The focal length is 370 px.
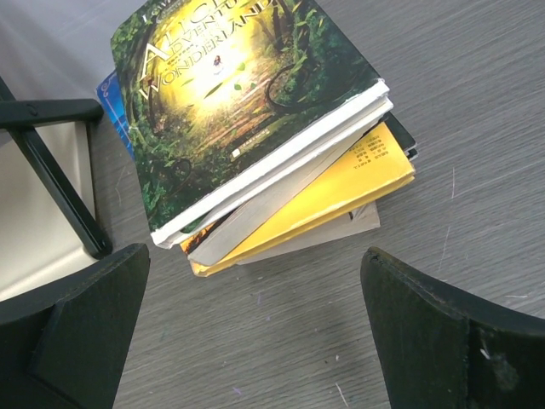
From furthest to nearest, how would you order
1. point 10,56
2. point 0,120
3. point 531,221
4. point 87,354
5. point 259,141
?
point 10,56 → point 0,120 → point 531,221 → point 259,141 → point 87,354

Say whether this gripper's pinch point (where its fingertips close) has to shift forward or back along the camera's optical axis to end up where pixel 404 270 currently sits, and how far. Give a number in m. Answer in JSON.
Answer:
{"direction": "back", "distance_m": 0.034}

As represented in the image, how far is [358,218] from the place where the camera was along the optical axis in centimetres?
28.9

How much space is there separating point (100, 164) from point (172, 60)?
0.817 feet

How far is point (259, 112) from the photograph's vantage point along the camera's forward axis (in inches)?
8.14

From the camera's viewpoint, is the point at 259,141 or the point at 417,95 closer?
the point at 259,141

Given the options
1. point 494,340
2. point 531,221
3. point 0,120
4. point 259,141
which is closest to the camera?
point 494,340

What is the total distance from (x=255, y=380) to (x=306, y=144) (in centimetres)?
19.9

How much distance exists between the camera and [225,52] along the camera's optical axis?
24.1cm

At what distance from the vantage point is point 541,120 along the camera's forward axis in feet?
0.978

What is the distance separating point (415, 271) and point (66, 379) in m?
0.101

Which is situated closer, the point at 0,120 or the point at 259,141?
the point at 259,141

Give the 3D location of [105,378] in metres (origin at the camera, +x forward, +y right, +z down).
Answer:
(0.107, -0.050, 0.052)

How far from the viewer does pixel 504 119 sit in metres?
0.309

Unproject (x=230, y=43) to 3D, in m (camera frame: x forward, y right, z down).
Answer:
(0.242, -0.028, -0.106)

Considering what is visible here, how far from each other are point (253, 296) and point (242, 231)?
115 millimetres

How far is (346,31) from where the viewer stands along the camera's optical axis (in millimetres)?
411

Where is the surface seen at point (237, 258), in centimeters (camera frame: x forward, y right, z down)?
(23.5, -2.3, 3.5)

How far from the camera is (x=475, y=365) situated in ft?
0.238

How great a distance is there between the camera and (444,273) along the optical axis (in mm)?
274

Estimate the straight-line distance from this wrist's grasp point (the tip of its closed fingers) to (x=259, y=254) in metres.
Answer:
0.179

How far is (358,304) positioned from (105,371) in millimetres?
215

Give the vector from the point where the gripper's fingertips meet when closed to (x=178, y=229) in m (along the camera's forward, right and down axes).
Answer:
(0.055, -0.044, -0.006)

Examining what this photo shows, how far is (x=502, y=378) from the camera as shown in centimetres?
6.5

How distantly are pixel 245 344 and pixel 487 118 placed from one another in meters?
0.277

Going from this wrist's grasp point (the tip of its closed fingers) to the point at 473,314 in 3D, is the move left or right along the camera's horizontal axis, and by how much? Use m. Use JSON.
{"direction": "right", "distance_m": 0.052}

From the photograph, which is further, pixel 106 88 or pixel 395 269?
pixel 106 88
